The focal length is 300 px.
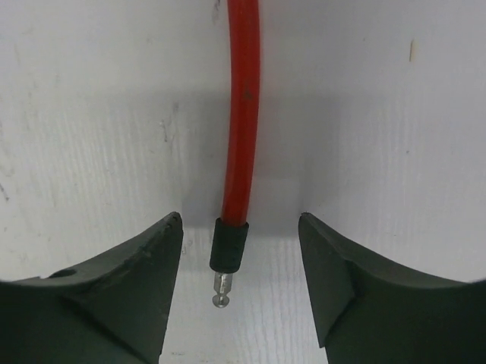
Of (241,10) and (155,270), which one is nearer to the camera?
(155,270)

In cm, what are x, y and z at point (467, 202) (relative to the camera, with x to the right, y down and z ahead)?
(11.2, 0.9, 14.6)

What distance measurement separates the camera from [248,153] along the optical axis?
13.9 centimetres

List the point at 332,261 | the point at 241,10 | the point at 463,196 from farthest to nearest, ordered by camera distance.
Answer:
the point at 463,196 → the point at 241,10 → the point at 332,261

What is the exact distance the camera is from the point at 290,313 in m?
0.17

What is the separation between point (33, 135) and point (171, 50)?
0.09 meters

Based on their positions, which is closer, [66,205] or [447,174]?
[447,174]

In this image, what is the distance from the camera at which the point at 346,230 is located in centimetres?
15.5

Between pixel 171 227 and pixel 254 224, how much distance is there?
0.162 feet

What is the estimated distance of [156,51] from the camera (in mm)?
136

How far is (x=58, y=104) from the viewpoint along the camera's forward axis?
0.15 meters

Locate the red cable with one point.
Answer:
(243, 106)

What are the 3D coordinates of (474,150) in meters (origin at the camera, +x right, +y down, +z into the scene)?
(0.109, -0.016, 0.138)

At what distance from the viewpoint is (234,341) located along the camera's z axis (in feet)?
0.60

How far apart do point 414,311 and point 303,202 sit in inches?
3.99

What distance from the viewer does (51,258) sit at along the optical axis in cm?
17.5

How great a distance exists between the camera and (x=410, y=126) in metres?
0.14

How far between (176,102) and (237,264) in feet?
0.28
